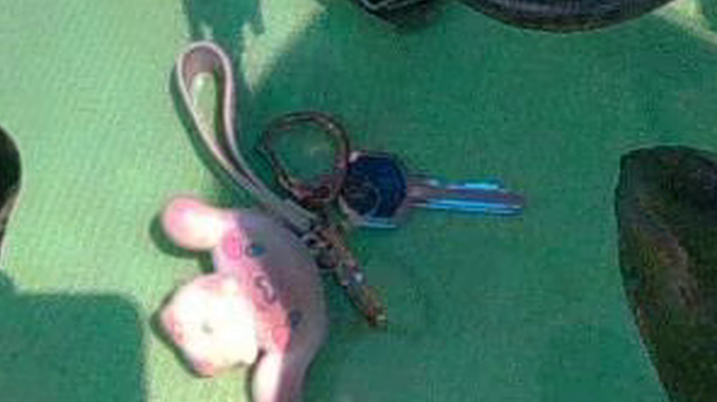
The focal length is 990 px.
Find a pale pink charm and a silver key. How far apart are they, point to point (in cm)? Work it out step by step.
Pale pink charm: at (253, 311), depth ≈ 22.1 cm
Silver key: at (383, 194), depth ≈ 24.1 cm
Gap across the image ≈ 4.0 cm
Depth gap = 24.1 - 22.1 = 2.0 cm
Distance = √(gap across the image² + depth gap²) = √(4.0² + 2.0²) = 4.5 cm
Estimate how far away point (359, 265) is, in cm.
23.5
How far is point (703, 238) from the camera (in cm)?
8.7
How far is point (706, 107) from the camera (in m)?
0.255
